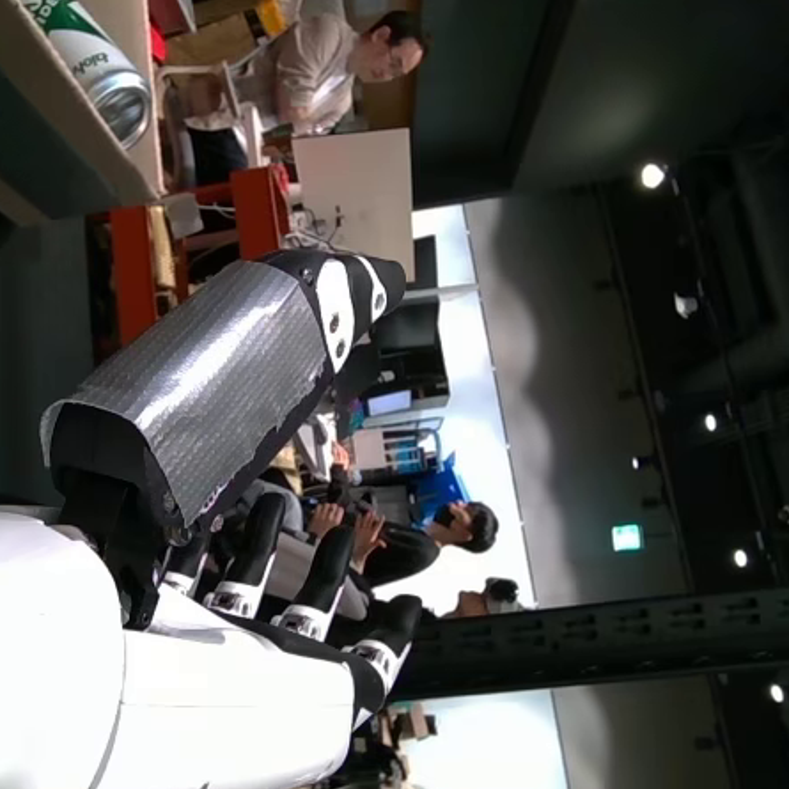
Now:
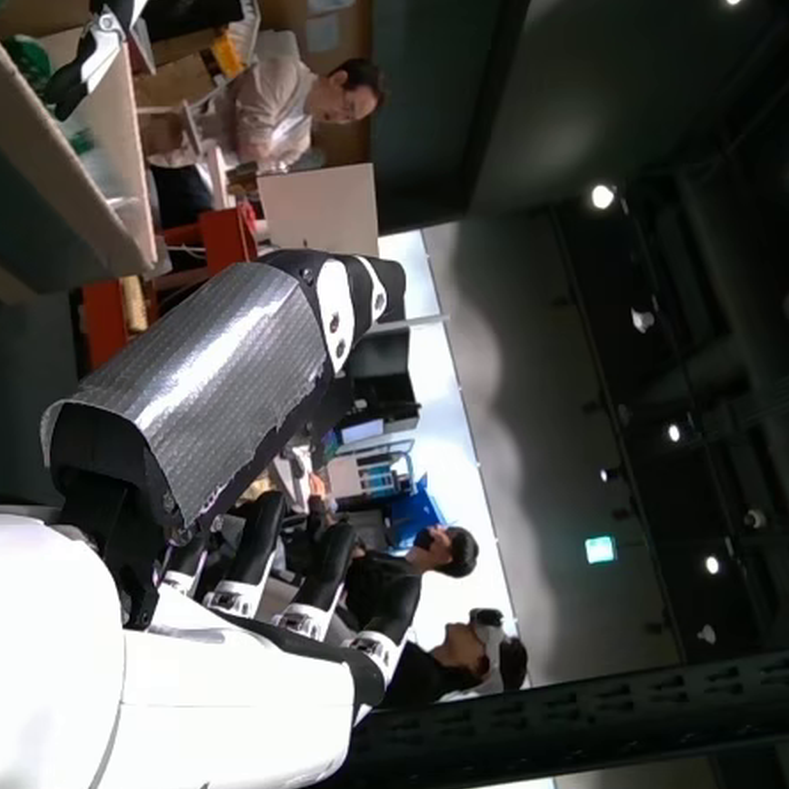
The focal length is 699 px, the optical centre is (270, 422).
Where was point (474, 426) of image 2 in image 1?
[505, 407]
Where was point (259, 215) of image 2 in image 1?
[293, 178]
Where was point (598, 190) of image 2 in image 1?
[648, 169]
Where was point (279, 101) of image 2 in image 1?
[320, 63]
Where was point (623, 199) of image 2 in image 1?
[674, 179]
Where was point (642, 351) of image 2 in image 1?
[683, 337]
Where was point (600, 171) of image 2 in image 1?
[652, 149]
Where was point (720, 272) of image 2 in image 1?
[772, 259]
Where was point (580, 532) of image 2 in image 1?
[607, 519]
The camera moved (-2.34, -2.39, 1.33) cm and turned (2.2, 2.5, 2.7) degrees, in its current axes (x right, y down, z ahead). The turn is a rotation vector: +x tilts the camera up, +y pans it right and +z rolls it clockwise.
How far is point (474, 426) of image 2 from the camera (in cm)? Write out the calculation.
Match in image 1: (505, 407)
Lens distortion: small
With the camera's turn undone = (505, 407) rotated by (-2.2, -2.5, -2.7) degrees = (471, 424)
Shift in x = 471 - 474 = -3 px, too small to triangulate
Depth by eye ≈ 557.3 cm
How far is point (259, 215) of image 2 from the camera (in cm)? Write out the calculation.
Match in image 1: (293, 178)
Lens distortion: small
With the camera's turn undone = (293, 178) rotated by (-2.2, -2.5, -2.7) degrees = (252, 208)
Shift in x = 252 - 259 = -7 px, too small to triangulate
Depth by eye ≈ 211.3 cm
